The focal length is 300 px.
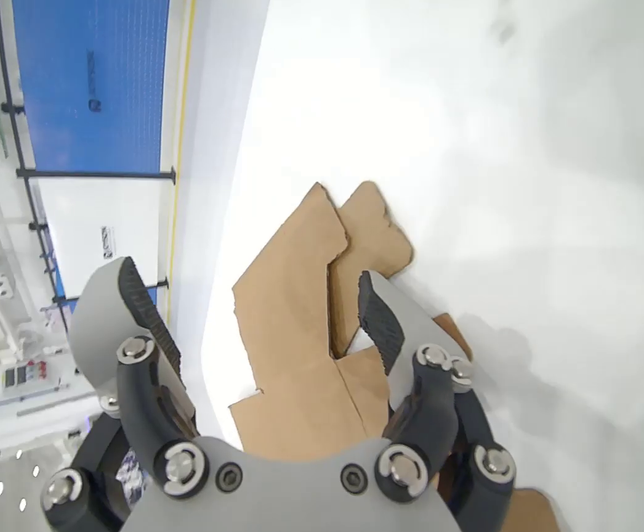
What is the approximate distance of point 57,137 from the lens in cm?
190.1

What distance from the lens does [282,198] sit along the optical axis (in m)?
0.159

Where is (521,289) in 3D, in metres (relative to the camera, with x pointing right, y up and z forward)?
(0.053, -0.006, 0.082)

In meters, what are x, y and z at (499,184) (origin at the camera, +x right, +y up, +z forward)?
(0.047, 0.022, 0.083)

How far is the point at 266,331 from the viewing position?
0.624 ft

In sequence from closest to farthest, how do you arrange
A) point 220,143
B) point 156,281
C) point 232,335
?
point 232,335, point 220,143, point 156,281

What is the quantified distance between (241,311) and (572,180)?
193 millimetres

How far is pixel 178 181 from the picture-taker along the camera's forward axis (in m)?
2.401

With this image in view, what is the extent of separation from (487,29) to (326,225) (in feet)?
0.278

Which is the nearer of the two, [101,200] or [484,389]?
[484,389]

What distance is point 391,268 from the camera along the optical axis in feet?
0.384

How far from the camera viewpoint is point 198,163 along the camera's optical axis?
6.699 feet

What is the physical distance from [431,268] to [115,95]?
2.682 m

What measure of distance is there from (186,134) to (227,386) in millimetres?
2367

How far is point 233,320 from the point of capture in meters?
0.229

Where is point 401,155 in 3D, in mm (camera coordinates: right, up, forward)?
(27, 37, 103)

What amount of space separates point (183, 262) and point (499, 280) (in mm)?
2944

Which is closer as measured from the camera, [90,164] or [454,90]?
[454,90]

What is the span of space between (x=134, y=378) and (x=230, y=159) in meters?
1.786

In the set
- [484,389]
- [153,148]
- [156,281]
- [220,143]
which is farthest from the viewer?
[156,281]

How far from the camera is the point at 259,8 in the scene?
127.8 centimetres

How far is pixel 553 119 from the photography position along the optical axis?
0.236 feet

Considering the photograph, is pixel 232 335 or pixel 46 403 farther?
pixel 46 403
